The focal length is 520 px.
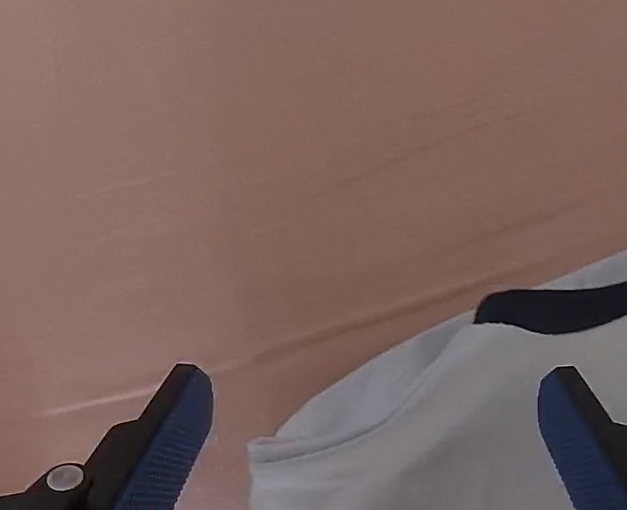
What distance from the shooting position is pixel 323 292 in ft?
0.674

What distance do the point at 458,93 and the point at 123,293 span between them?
17.3 cm

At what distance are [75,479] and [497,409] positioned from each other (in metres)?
0.130

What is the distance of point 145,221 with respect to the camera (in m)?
0.220

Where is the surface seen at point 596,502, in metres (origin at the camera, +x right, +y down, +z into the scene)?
(0.048, 0.044, 0.074)

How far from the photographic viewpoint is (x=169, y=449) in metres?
0.094

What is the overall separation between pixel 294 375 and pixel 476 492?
3.17 inches

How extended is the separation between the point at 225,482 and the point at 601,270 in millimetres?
175

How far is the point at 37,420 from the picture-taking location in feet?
0.652

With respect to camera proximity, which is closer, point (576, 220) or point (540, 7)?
point (576, 220)

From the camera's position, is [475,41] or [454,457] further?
[475,41]

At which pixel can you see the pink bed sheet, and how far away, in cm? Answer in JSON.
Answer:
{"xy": [296, 75], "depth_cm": 23.5}

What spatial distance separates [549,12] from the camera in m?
0.237

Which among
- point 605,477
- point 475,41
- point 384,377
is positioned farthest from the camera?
point 475,41

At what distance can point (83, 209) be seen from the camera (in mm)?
225

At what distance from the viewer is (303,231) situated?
0.213 metres

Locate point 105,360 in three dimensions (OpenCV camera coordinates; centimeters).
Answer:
(-8.7, 4.4, 20.4)

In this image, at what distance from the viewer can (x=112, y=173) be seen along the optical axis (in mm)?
229
